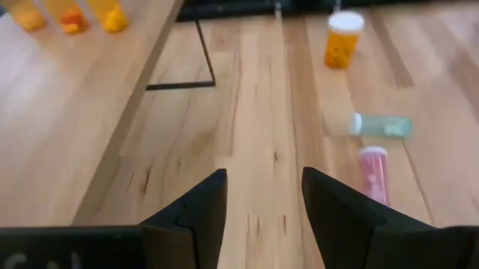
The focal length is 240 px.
What is the fingertip distance to the larger orange bottle seen at column 343, row 37? Report lengths in mm.
Answer:
292 mm
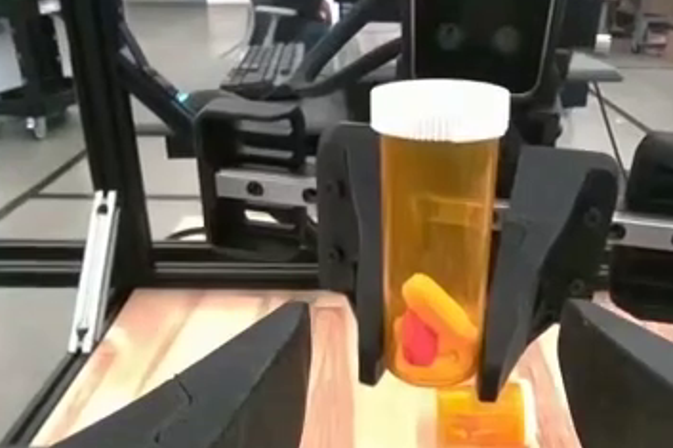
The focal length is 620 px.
What is the fingertip distance to the bottle seen at column 439, row 239? Report lengths in mm.
Answer:
21 mm
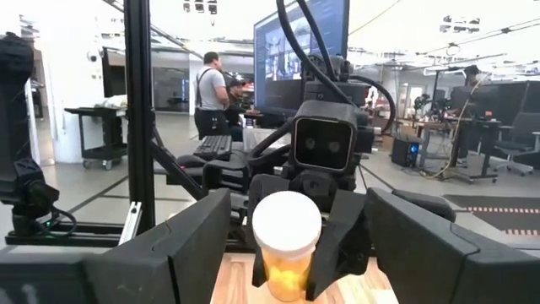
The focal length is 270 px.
What is the fingertip distance to the cap seen at column 287, row 221? Report lengths in mm.
Answer:
10 mm
